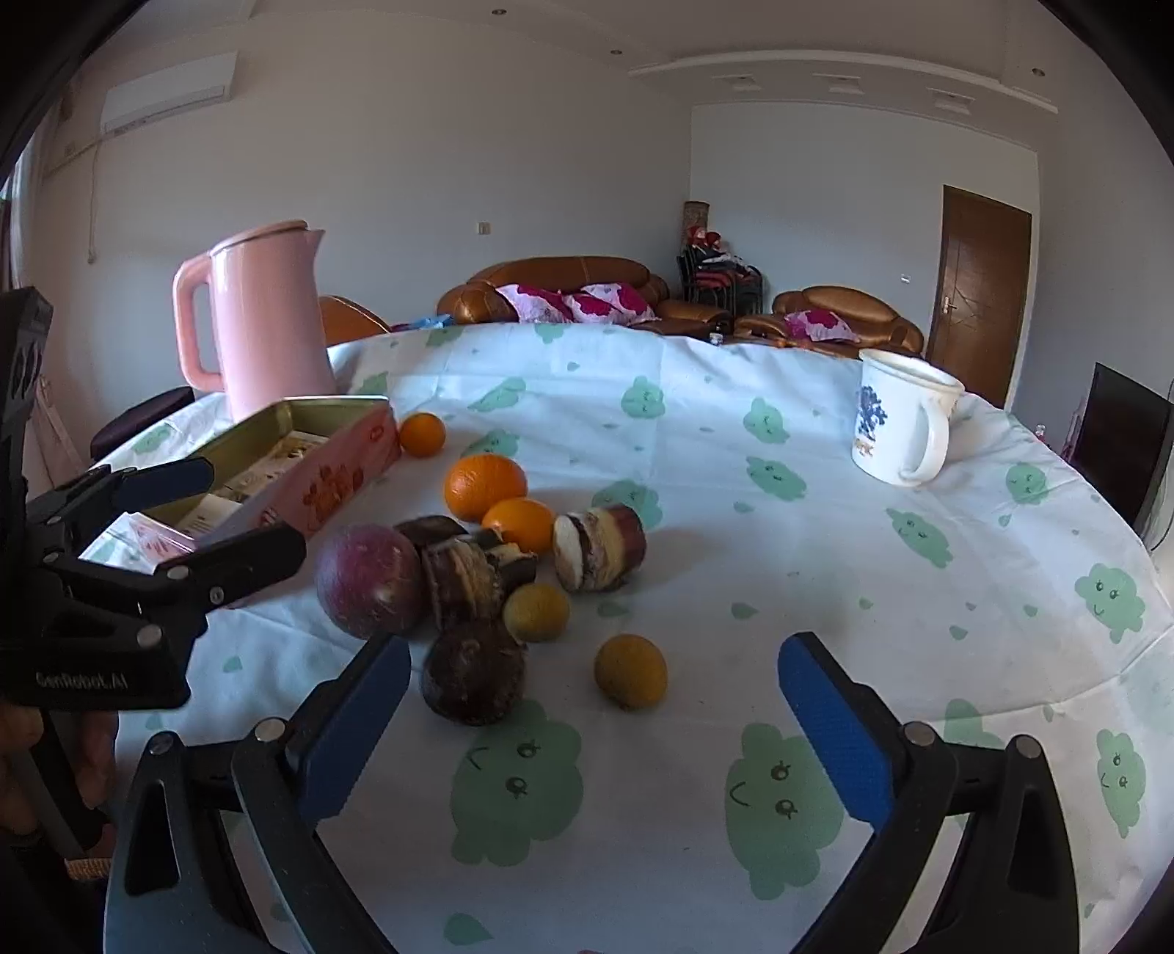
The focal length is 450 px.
### Judging by true size rather than image size, which is smaller: the white mug or the small yellow fruit near [536, 614]? Return JSON.
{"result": "small yellow fruit"}

### To bring the pink kettle over to the small yellow fruit near [536, 614], does the robot need to move it down or up in the image? Return JSON.
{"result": "down"}

### Toward which side of the frame must the white mug be moved to get to the pink kettle? Say left or right. Return JSON.
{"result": "left"}

